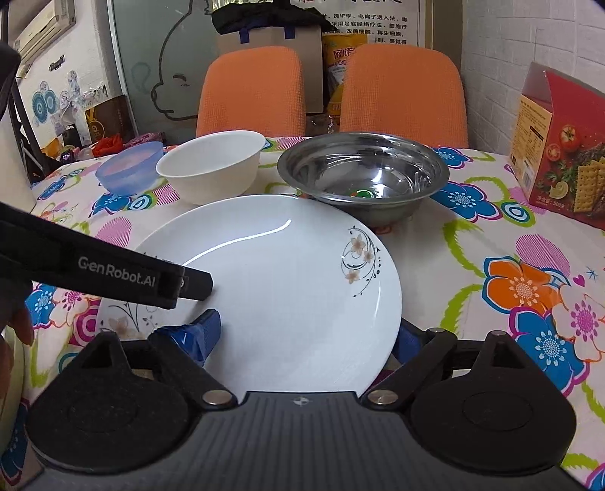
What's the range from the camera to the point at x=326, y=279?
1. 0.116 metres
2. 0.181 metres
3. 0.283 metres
2
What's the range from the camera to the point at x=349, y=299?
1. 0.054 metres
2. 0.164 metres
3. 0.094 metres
2
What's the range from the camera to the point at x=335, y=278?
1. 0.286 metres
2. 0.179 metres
2
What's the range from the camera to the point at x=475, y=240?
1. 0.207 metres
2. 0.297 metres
1
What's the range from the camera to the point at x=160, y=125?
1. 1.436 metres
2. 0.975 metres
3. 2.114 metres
1
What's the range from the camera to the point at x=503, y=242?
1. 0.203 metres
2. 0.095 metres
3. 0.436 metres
1
